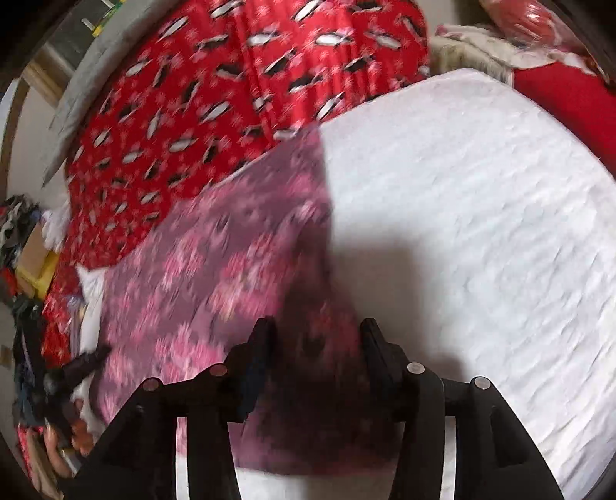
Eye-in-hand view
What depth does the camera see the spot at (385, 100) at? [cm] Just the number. 22.8
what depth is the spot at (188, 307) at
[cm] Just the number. 17.2
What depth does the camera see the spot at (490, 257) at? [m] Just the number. 0.102
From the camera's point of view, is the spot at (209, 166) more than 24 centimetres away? Yes.
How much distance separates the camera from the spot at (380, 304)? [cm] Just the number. 12.1
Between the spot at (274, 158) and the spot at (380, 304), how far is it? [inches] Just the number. 6.9
